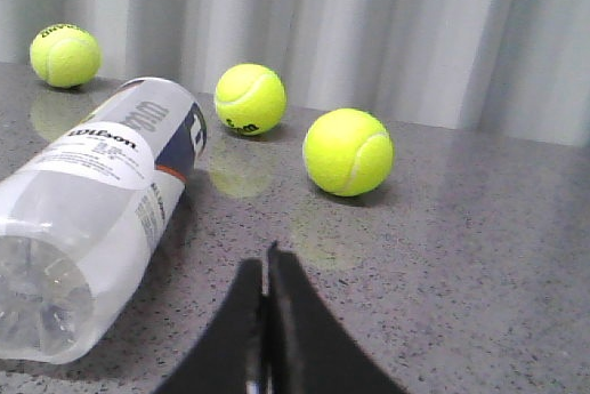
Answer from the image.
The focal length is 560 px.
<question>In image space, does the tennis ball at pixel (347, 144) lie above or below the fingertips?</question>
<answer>above</answer>
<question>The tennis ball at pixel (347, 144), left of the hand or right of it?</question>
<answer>right</answer>
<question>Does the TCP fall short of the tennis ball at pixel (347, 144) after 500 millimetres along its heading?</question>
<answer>nope</answer>
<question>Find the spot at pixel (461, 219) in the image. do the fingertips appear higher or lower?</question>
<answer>lower</answer>
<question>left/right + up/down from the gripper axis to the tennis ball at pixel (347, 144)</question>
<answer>58 millimetres right; 70 millimetres down</answer>
